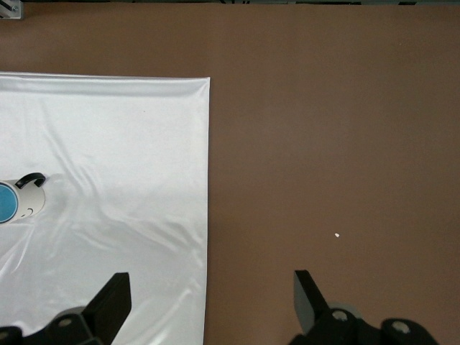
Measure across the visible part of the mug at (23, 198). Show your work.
Physical size ≈ 8.7 cm
Endpoints: (23, 177), (23, 218)
Size in pixels = 218 - 177 = 41 px
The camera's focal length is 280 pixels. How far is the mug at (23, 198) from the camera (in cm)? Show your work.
Distance = focal length * physical size / size in pixels = 280 * 8.7 / 41 = 59.4 cm
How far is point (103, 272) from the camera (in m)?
0.655
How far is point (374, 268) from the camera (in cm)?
65.4
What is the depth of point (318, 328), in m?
0.098
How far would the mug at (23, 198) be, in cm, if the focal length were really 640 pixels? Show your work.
Distance = focal length * physical size / size in pixels = 640 * 8.7 / 41 = 135.8 cm
